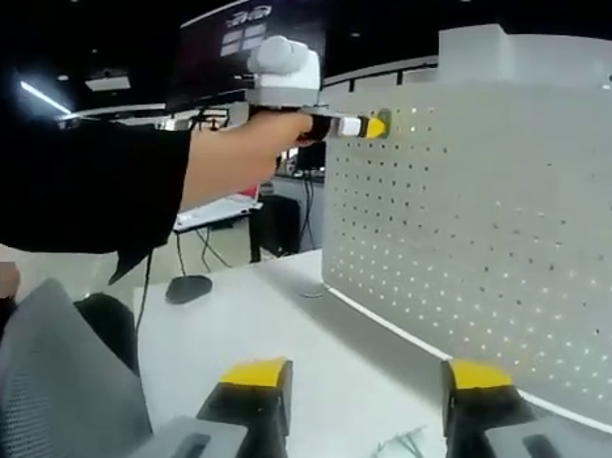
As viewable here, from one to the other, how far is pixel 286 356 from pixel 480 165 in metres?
0.350

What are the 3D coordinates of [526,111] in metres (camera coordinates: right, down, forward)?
(0.217, -0.125, 0.198)

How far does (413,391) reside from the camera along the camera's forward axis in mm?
278

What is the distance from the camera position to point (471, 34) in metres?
2.015

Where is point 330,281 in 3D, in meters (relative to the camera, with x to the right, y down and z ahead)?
(0.048, 0.104, 0.536)

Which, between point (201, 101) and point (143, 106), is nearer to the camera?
point (201, 101)

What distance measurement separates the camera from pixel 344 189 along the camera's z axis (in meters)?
0.462

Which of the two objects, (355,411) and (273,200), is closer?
(355,411)

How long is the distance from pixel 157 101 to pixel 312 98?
20.882ft

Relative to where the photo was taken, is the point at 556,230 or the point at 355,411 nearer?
the point at 556,230

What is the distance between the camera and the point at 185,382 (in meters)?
0.294

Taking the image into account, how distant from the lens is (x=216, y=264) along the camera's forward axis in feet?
8.399

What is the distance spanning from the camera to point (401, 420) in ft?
0.781

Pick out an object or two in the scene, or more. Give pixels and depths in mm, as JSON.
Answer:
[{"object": "desk", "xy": [317, 356], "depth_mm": 357}]

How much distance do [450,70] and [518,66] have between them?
0.770 metres

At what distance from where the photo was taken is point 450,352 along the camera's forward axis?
0.317 m

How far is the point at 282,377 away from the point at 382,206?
1.098ft

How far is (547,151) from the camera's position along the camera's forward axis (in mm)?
187
